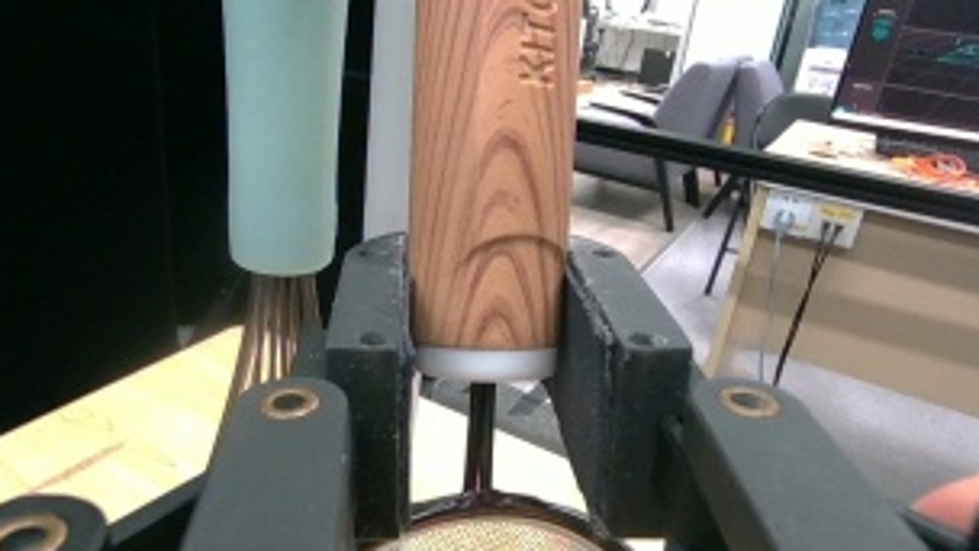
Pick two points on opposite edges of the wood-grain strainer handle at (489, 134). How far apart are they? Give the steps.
Real size ≈ 2.1 cm
Opposite edges: (413, 132), (571, 138)
Apparent size = √((571 - 413)² + (138 - 132)²) = 158 px
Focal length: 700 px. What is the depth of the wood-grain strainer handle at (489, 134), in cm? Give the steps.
Distance from the camera = focal length · real size / apparent size = 700 · 2.1 / 158 = 9.3 cm
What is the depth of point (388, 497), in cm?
7.9
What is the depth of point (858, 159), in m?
1.317
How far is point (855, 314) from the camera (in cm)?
138.5
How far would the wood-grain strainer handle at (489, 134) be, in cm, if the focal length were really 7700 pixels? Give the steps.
Distance from the camera = focal length · real size / apparent size = 7700 · 2.1 / 158 = 102.3 cm
